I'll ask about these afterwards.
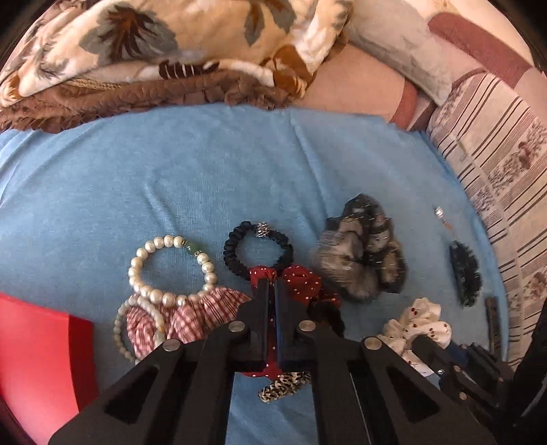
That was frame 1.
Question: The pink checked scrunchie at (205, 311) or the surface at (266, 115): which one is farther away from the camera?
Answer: the surface at (266, 115)

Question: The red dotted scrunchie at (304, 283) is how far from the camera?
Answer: around 12.9 cm

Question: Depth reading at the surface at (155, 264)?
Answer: around 14.9 cm

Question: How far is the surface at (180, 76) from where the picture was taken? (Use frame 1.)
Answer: around 21.7 cm

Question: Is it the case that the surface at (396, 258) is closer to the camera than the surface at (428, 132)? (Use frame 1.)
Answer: yep

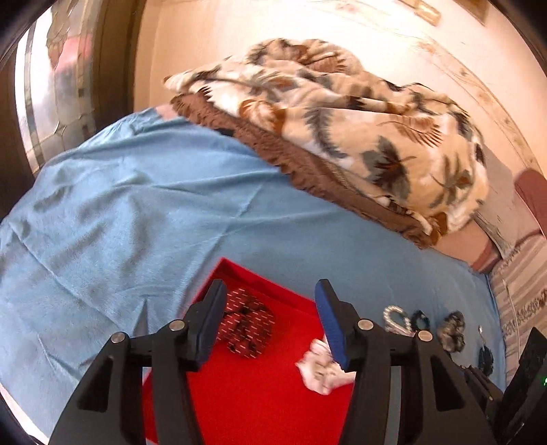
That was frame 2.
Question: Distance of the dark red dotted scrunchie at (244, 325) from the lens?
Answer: around 21.1 cm

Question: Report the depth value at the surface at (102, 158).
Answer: around 33.7 cm

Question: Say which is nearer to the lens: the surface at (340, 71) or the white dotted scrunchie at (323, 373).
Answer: the white dotted scrunchie at (323, 373)

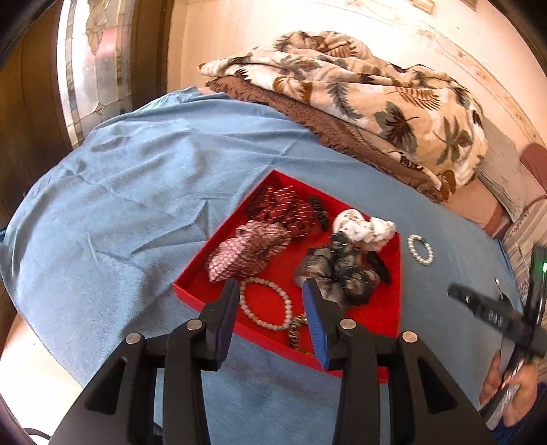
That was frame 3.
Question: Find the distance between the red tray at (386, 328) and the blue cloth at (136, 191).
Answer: around 40.4 cm

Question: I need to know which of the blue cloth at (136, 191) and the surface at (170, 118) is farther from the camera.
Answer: the surface at (170, 118)

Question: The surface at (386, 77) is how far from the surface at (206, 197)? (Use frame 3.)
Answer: around 65.0 cm

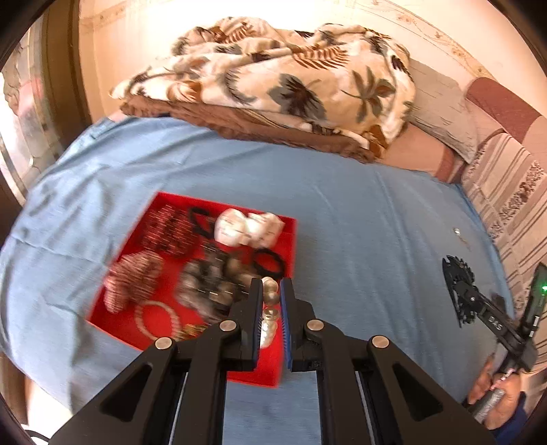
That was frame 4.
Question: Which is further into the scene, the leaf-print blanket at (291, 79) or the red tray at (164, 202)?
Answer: the leaf-print blanket

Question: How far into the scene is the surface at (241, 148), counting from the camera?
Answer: around 48.1 cm

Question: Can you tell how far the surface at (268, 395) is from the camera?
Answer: around 18.8 cm

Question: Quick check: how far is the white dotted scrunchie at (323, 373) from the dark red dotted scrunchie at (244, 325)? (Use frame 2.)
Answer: around 10.3 cm

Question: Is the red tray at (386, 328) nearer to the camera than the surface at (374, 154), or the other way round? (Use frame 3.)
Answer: the red tray at (386, 328)

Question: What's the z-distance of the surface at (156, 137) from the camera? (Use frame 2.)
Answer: around 39.7 cm

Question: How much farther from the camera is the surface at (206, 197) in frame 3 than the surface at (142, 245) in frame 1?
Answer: 15.2 cm

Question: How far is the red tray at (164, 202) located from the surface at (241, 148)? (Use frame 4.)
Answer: around 24.4 cm

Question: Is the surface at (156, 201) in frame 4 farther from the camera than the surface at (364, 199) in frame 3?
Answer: nope

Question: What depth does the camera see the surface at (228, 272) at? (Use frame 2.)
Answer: around 26.5 cm

